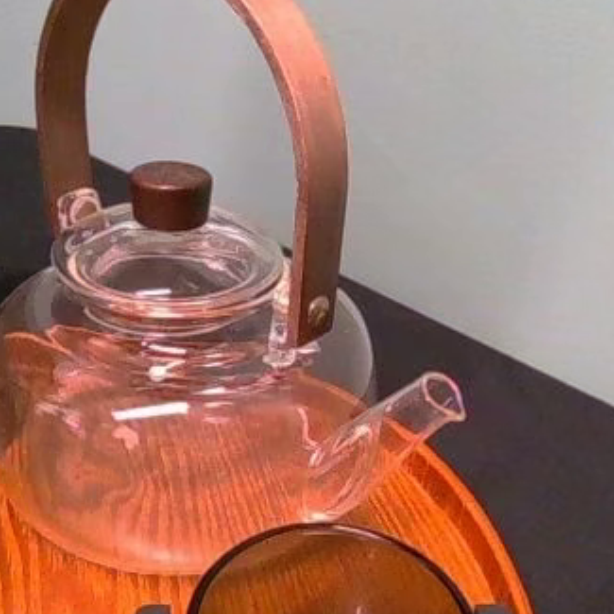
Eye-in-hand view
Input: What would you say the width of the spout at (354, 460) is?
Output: 1.9 cm
